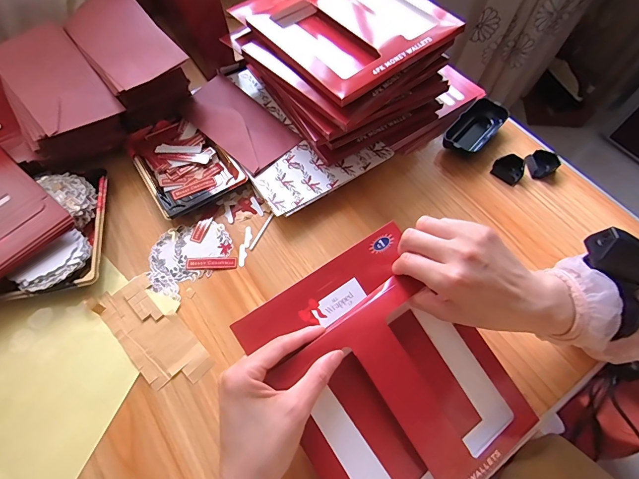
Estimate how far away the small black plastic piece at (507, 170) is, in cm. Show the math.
Opposite edges: (496, 160), (523, 176)
Actual size ≈ 4.3 cm
Size in pixels = √((523 - 496)² + (176 - 160)²) = 31 px
Focal length ≈ 350 px
Depth = focal length × actual size / size in pixels = 350 × 4.3 / 31 = 48.5 cm
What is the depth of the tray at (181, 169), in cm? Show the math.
Opposite edges: (161, 120), (208, 202)
Actual size ≈ 12.8 cm
Size in pixels = √((208 - 161)² + (202 - 120)²) = 95 px
Depth = focal length × actual size / size in pixels = 350 × 12.8 / 95 = 47.2 cm
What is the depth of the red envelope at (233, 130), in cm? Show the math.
Opposite edges: (198, 89), (279, 158)
Actual size ≈ 14.9 cm
Size in pixels = √((279 - 198)² + (158 - 89)²) = 106 px
Depth = focal length × actual size / size in pixels = 350 × 14.9 / 106 = 49.2 cm
